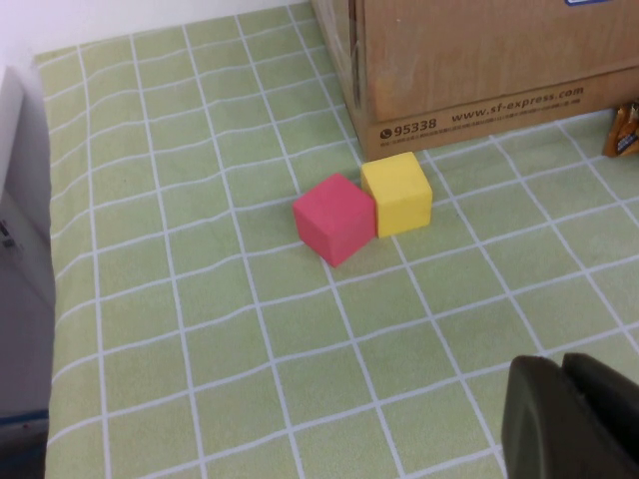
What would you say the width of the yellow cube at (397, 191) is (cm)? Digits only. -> 4
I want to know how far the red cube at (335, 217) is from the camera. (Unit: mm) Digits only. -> 382
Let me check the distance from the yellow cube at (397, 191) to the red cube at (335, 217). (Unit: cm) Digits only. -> 4
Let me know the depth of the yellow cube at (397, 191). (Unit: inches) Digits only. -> 15
